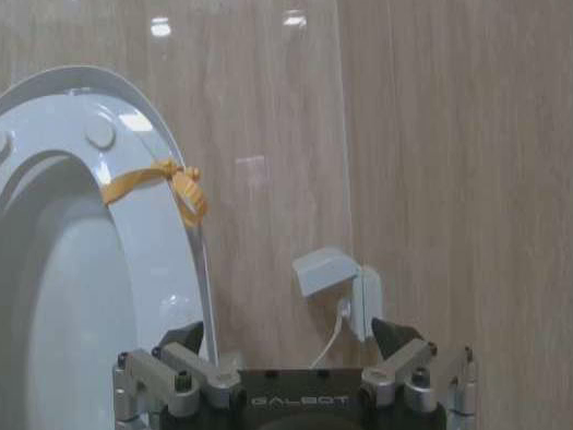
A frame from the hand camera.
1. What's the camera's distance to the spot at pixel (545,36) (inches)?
approximately 12.2 inches
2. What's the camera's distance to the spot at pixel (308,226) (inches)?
approximately 29.5 inches
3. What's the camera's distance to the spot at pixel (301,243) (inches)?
approximately 29.4 inches
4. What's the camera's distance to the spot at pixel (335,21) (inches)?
approximately 30.9 inches
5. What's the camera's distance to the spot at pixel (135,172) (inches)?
approximately 16.2 inches
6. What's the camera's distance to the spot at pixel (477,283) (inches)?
approximately 16.5 inches
